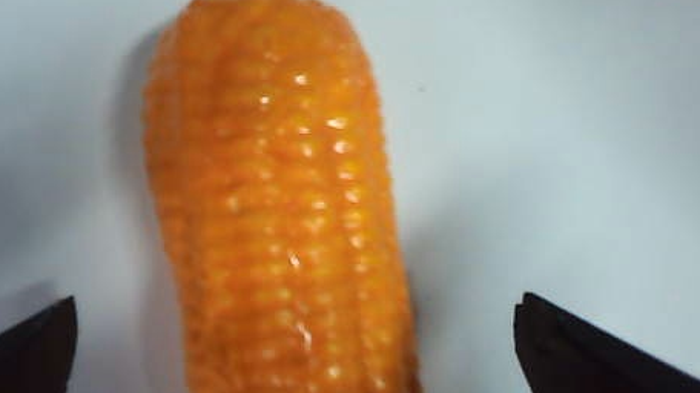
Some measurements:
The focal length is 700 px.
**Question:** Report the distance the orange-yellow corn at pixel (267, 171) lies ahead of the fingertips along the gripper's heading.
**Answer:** 0.6 cm

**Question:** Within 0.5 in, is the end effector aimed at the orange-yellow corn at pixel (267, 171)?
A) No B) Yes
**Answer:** A

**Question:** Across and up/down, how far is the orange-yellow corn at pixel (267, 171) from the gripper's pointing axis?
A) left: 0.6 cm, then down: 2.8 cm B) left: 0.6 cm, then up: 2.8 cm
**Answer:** B

